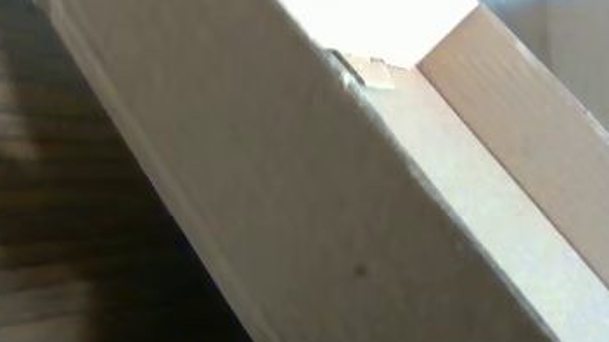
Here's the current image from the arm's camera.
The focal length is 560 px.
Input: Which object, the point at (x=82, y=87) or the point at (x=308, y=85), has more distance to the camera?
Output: point at (x=82, y=87)
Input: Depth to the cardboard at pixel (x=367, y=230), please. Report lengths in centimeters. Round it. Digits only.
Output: 7
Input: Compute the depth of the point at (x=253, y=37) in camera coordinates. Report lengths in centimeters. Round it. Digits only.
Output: 7
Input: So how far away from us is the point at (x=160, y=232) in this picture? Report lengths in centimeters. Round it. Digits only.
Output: 16
